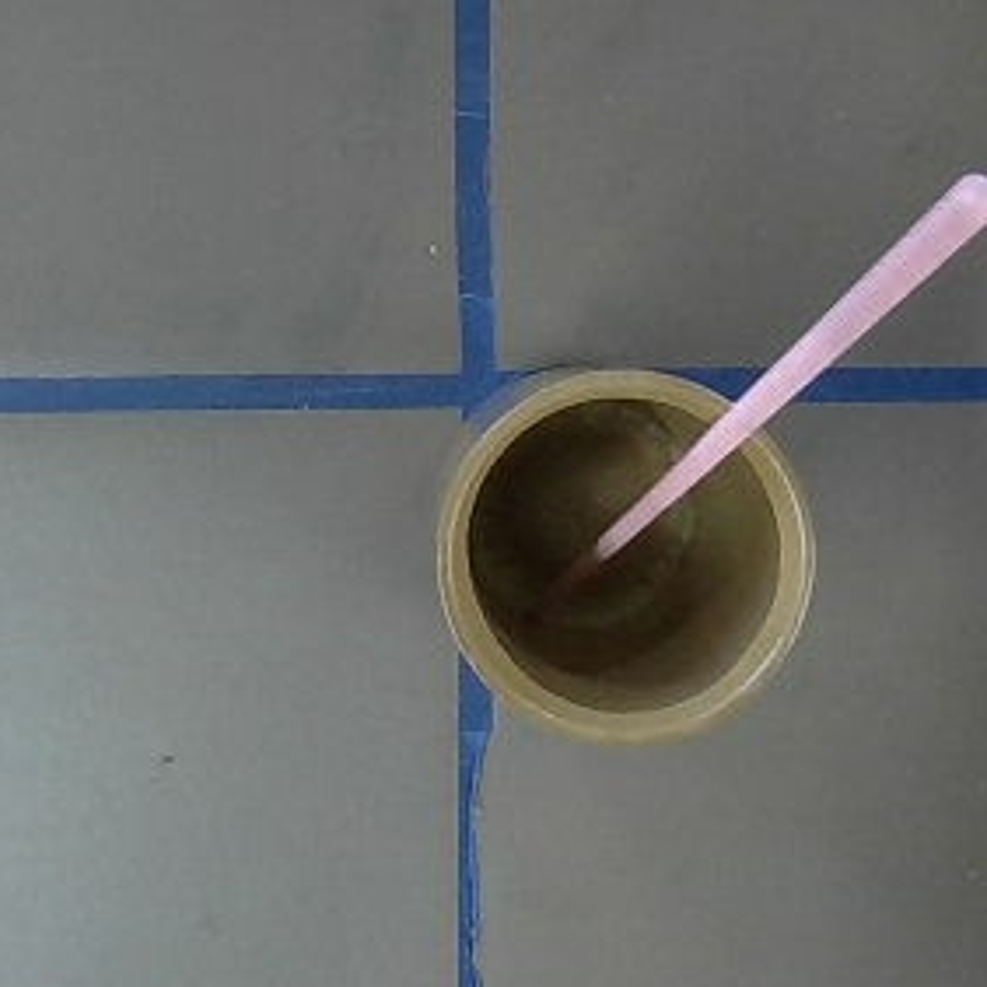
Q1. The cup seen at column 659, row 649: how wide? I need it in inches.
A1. 3.2

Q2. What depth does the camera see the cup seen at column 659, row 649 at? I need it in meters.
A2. 0.427

